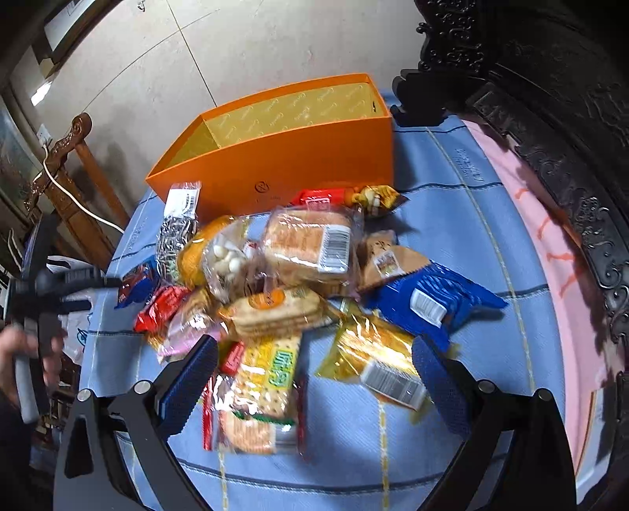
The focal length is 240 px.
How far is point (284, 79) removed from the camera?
0.387m

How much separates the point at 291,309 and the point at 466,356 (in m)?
0.164

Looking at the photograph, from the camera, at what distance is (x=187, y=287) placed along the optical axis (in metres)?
0.245

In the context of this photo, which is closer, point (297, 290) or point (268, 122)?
point (297, 290)

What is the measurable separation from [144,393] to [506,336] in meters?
0.269

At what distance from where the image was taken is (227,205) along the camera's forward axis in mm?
317

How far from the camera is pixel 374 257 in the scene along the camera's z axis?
0.203 m

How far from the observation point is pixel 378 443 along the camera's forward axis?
0.516 feet

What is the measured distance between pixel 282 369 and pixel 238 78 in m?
0.532

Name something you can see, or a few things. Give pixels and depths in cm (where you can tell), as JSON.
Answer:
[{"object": "gold pack", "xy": [377, 358], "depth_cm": 17.3}, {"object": "cracker pack", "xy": [267, 389], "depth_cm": 17.2}, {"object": "blue pack", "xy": [429, 299], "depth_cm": 16.3}, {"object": "orange box", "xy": [299, 157], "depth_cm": 24.7}, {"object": "pink cloth", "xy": [550, 244]}, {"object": "blue cloth", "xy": [491, 204], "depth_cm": 25.1}]

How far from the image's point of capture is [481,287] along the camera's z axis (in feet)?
0.577

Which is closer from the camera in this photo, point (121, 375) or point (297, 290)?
point (297, 290)

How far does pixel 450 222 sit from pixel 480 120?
294 mm

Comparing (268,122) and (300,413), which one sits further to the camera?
(268,122)

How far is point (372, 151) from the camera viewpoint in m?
0.234

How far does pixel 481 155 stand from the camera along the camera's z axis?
0.977 feet

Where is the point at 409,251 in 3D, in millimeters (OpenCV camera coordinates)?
(82, -14, 200)

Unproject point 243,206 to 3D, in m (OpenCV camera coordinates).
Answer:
(-0.100, -0.084, 0.317)
